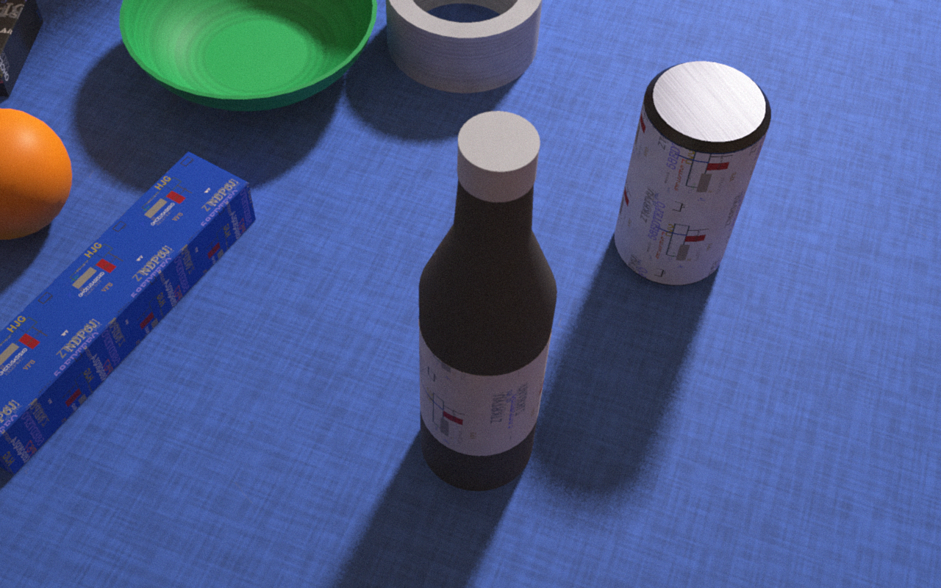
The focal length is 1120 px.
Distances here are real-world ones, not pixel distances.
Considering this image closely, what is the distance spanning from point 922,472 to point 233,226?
0.407 m

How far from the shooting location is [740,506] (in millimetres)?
579

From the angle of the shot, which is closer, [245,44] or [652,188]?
[652,188]

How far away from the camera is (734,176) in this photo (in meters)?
0.581

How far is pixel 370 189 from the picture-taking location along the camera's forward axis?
0.695m

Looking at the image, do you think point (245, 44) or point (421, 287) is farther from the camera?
point (245, 44)

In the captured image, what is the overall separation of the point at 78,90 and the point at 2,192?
145 mm

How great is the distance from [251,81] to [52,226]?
0.161 meters

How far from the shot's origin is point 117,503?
56.9 centimetres

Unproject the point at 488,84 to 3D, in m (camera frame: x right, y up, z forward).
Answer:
(0.012, 0.139, 0.745)

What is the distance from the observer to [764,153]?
723 millimetres

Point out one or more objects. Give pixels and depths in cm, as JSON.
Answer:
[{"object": "bowl", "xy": [246, 47], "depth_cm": 76.0}]

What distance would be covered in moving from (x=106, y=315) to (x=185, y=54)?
0.766 ft

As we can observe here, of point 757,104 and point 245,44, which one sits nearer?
point 757,104

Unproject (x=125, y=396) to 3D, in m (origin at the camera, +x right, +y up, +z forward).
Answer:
(-0.187, -0.055, 0.606)

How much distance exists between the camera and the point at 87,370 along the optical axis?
0.592 m

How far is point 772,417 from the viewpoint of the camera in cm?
61.0

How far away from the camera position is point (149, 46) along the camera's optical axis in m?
0.732
